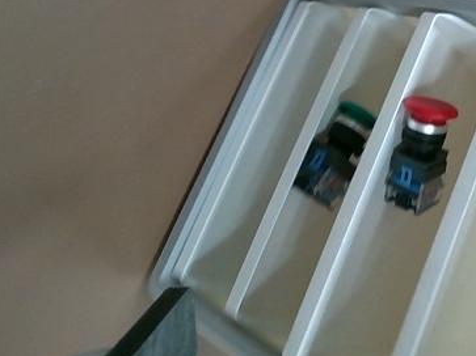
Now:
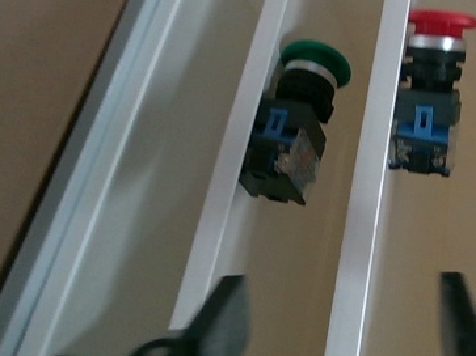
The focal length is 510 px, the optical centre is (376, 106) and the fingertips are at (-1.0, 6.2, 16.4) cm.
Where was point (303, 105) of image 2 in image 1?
[336, 151]
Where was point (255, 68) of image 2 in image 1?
[312, 118]
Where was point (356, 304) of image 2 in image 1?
[321, 286]
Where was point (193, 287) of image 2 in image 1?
[254, 251]
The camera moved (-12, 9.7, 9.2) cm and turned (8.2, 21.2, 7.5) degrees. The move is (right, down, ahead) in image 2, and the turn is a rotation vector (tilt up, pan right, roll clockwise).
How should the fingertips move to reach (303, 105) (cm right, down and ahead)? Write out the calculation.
Match in image 1: (336, 151)
Lens distortion: small
Corrected for the turn = (336, 151) rotated by (-8.2, -21.2, -7.5) degrees = (140, 255)
Disparity in x = 140 − 303 = -163 px
Pixels from centre = 140 − 376 = -236 px
Depth = (focal length × move right − pixels from centre × move ahead) / disparity = (510 × (-12) − (-236) × 9.2) / (-163) = (-6120 − (-2171.2)) / (-163) = -3948.8 / (-163) = 24.2 cm
Right of the camera = (x − centre x) × depth / focal length = (303 − 376) × 24.2 / 510 = -3.5 cm
Down from the camera = (y − centre y) × depth / focal length = (105 − 106) × 24.2 / 510 = 0.0 cm
Offset = (right, down, depth) − fingertips = (-3.5, 0.0, 24.2) − (-1.0, 6.2, 16.4) = (-2.5, -6.2, 7.8) cm
If I closed now, would that point be between the fingertips? no
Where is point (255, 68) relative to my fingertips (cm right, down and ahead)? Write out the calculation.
Match in image 1: (312, 118)
Lens distortion: small
Corrected for the turn = (312, 118) rotated by (-8.2, -21.2, -7.5) degrees = (106, 222)
Disparity in y = 222 − 68 = 154 px
Pixels from centre = 222 − 106 = 116 px
Depth = (focal length × move down − pixels from centre × move ahead) / disparity = (510 × 9.7 − 116 × 9.2) / 154 = (4947 − 1067.2) / 154 = 3879.8 / 154 = 25.2 cm
Right of the camera = (x − centre x) × depth / focal length = (255 − 376) × 25.2 / 510 = -6.0 cm
Down from the camera = (y − centre y) × depth / focal length = (68 − 106) × 25.2 / 510 = -1.9 cm
Offset = (right, down, depth) − fingertips = (-6.0, -1.9, 25.2) − (-1.0, 6.2, 16.4) = (-5.0, -8.1, 8.8) cm
If I closed now, would that point be between the fingertips? no
